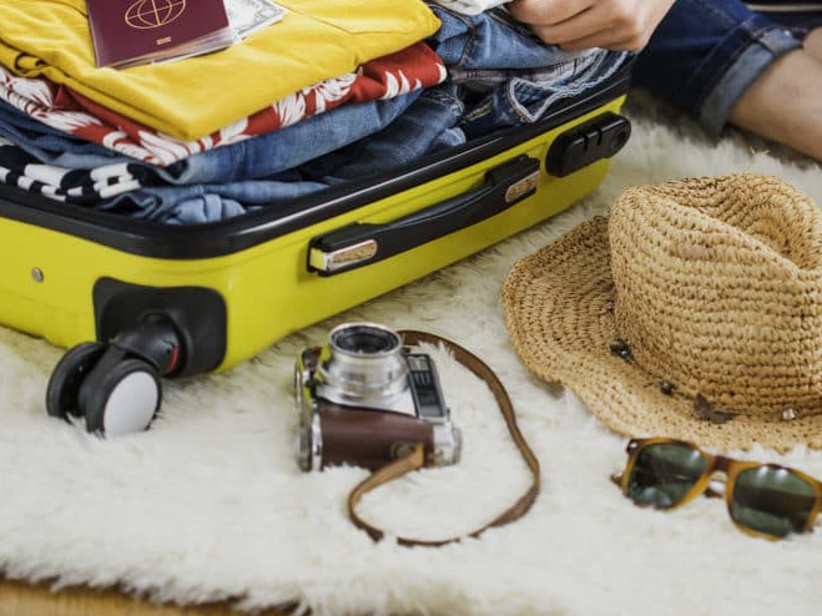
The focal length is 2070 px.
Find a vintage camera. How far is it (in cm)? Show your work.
Position in the image: (371, 402)
Opposite edges: (296, 374), (462, 435)
Span in pixels = sqrt((462 - 296)^2 + (435 - 374)^2) = 177 px
Actual span ≈ 12.1 cm
Distance = focal length * actual span / span in pixels = 2070 * 12.1 / 177 = 141.5 cm
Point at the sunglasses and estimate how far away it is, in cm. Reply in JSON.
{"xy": [745, 490], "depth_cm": 141.9}
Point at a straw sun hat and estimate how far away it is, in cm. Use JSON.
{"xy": [725, 319], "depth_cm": 149.8}
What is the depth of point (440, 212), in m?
1.597
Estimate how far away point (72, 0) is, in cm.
152.9
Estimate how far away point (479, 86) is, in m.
1.636
